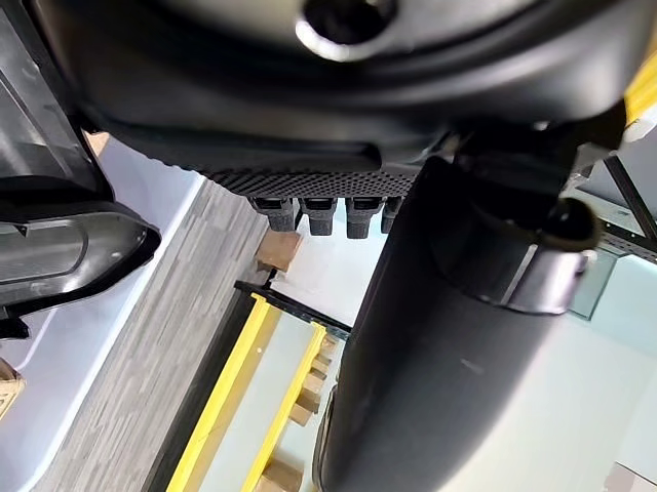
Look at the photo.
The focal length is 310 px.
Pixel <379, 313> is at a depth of 7.3 cm.
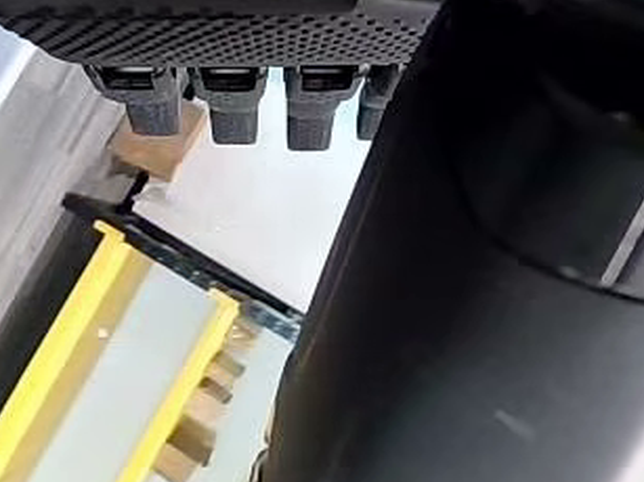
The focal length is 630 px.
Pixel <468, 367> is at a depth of 6.8 cm.
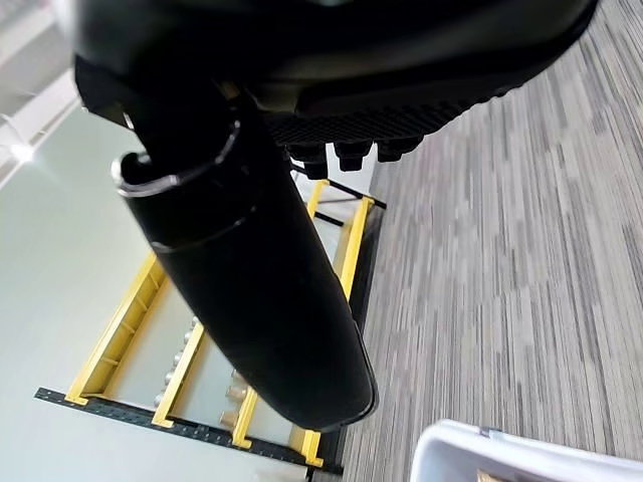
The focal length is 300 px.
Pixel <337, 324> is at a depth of 8.0 cm.
